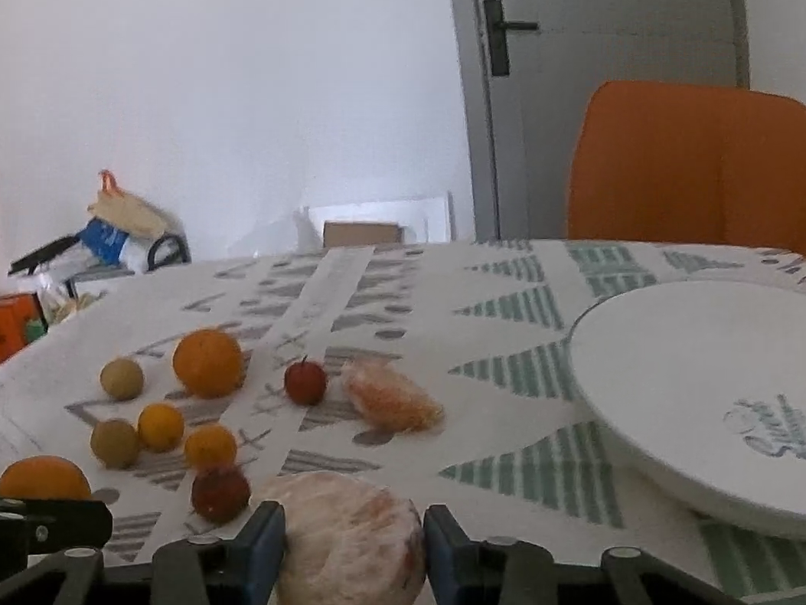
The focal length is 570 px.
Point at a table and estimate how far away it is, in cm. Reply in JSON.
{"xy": [494, 332], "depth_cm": 34.1}
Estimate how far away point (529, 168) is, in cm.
154.5
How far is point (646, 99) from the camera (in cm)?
63.5
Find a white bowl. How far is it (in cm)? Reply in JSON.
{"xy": [755, 401], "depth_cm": 23.8}
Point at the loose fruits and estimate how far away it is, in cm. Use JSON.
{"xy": [161, 426], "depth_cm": 28.0}
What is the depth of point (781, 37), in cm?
96.4
